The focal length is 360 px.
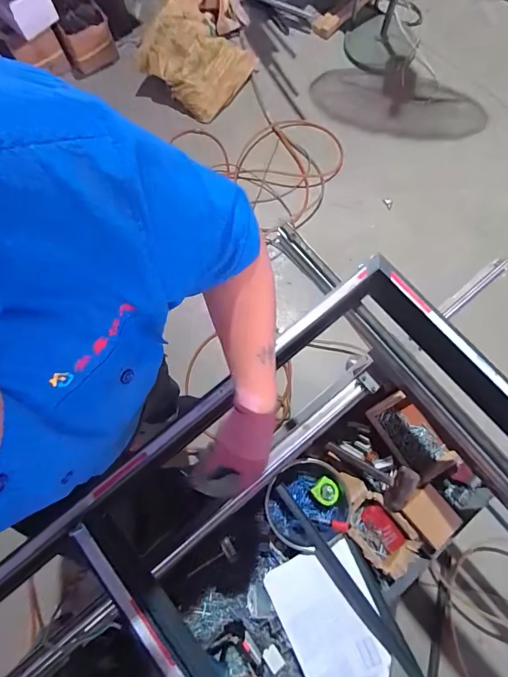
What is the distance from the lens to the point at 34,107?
0.181 m

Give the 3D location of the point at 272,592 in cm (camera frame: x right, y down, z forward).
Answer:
(4.8, 64.8, 92.2)

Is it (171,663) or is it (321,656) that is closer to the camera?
(171,663)

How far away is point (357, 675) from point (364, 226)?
1.750m

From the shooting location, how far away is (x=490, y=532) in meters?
1.451

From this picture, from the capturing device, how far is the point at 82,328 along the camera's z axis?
0.267 m

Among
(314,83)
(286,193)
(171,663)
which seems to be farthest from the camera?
(314,83)

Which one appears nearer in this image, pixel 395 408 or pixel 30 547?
pixel 30 547

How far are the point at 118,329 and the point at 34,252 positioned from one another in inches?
4.61

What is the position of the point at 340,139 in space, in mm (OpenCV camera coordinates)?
(507, -1171, 2132)

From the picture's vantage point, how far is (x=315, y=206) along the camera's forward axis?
1914 millimetres

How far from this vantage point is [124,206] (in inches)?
8.57

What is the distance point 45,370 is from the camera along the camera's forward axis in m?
0.267

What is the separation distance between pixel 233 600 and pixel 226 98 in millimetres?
2377

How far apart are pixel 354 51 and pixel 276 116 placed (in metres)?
0.730

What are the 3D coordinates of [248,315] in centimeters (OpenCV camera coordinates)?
(-0.7, -3.0, 46.5)

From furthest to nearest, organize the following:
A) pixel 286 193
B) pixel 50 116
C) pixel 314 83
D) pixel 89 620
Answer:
pixel 314 83 > pixel 286 193 > pixel 89 620 > pixel 50 116

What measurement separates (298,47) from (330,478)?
8.570ft

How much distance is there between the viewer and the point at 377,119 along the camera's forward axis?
2.179 meters

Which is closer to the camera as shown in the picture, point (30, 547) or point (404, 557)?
point (30, 547)

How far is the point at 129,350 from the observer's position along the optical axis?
0.343 metres

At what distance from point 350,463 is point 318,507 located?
151 mm

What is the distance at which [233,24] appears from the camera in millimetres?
2191
